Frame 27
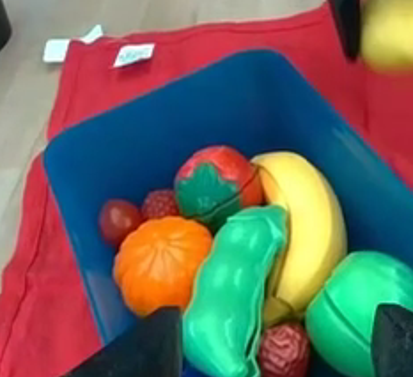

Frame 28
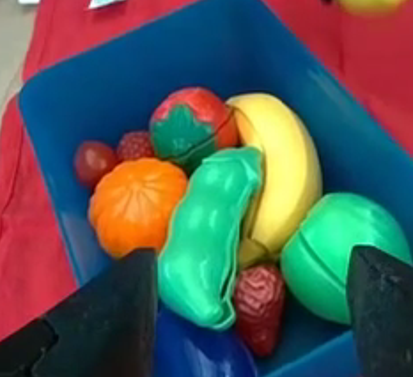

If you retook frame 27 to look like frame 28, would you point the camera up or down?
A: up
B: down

B: down

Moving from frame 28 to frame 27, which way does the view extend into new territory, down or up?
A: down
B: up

B: up

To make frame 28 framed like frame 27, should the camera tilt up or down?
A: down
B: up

B: up

